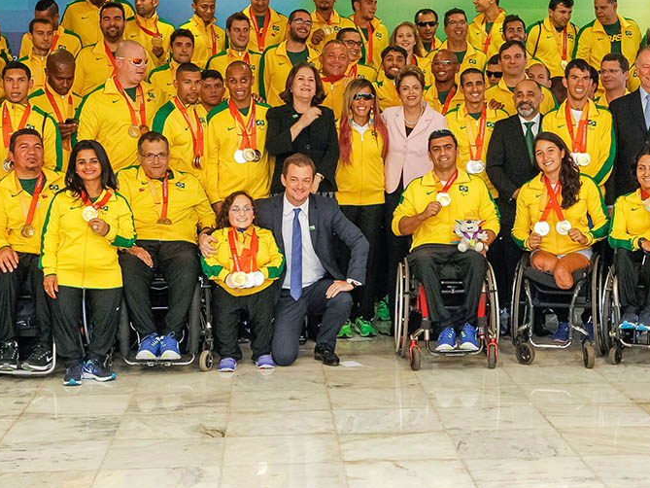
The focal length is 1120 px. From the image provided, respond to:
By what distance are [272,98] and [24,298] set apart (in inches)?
96.4

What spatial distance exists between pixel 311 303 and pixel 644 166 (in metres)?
1.89

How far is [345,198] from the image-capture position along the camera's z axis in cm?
656

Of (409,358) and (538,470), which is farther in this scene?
(409,358)

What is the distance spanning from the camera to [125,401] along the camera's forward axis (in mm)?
5123

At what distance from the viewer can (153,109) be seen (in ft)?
21.8

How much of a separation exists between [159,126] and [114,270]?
1160 mm

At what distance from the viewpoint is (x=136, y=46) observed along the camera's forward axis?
6.45m

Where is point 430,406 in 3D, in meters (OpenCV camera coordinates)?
(0.47, 0.72, 4.92)

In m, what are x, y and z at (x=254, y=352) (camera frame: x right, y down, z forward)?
(-0.37, 0.56, 5.86)

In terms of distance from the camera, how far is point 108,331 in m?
5.61

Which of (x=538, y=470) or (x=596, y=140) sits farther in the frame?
(x=596, y=140)

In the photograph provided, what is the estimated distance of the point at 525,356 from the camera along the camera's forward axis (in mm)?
5776

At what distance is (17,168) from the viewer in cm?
580

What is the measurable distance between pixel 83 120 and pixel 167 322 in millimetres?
1474

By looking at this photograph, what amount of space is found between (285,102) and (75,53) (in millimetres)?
1931

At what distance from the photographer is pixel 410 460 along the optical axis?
4.13 metres

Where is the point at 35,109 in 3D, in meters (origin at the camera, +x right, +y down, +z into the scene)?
(-1.62, -0.76, 6.33)

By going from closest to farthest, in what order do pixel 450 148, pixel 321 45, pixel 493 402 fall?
pixel 493 402
pixel 450 148
pixel 321 45

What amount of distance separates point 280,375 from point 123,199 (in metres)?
1.17

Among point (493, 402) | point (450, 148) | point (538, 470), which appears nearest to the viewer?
point (538, 470)

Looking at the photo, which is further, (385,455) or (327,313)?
(327,313)

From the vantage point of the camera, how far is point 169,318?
18.9 feet
